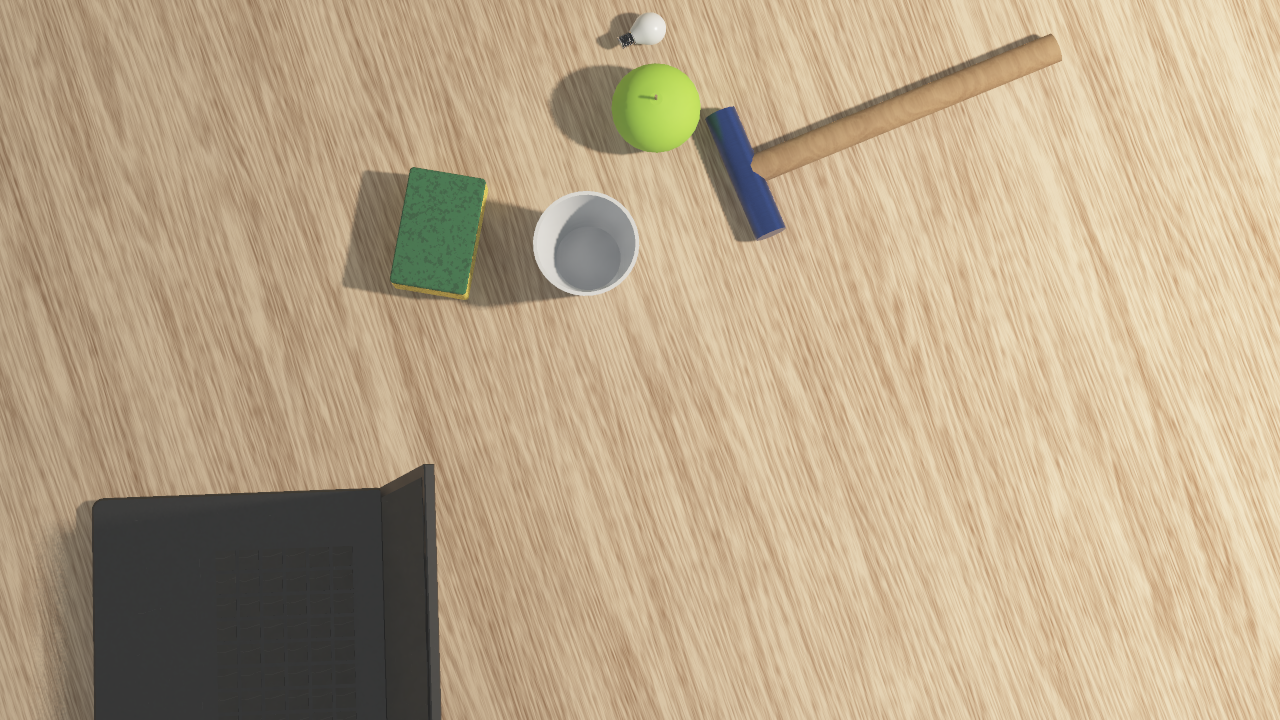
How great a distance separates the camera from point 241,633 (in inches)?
79.46

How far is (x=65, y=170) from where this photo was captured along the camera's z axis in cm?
207.9

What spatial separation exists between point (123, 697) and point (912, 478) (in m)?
0.664

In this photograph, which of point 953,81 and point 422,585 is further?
point 953,81

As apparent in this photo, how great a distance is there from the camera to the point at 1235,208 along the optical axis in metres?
2.071

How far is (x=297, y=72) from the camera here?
2.088 meters

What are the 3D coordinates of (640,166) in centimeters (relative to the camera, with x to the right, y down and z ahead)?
(0.0, -16.1, 207.7)

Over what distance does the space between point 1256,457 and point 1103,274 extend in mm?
195

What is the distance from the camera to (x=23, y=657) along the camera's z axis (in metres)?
2.030

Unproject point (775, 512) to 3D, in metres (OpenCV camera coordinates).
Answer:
(0.111, 0.125, 2.041)

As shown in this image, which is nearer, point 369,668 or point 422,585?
point 422,585

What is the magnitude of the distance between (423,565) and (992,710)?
50.3cm

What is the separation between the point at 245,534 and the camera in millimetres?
2029

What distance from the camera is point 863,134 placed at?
205.7 centimetres

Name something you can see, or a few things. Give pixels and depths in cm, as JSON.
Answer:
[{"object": "bulb", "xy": [644, 31], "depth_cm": 206.5}, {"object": "cup", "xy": [586, 243], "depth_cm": 206.5}]

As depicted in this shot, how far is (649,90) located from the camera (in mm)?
2017

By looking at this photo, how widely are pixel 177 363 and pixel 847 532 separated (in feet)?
1.864
